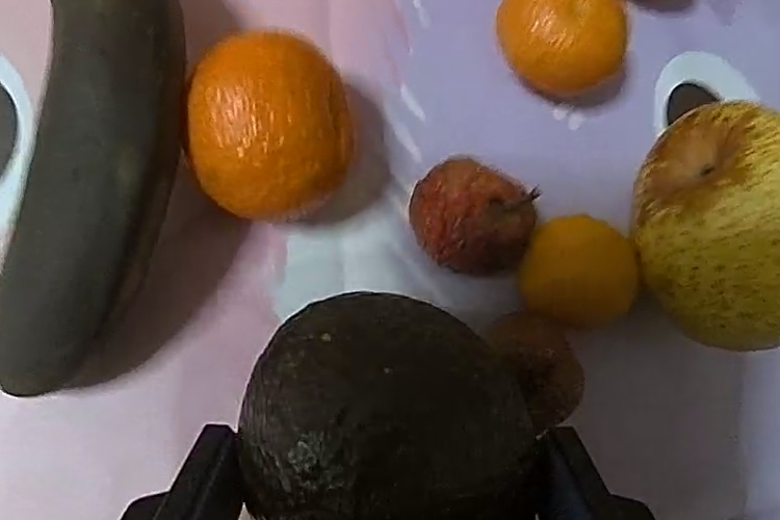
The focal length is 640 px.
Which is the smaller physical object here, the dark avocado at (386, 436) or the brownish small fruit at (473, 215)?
The brownish small fruit
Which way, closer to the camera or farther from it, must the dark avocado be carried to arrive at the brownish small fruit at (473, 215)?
Farther
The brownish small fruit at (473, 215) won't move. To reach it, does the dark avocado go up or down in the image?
Up
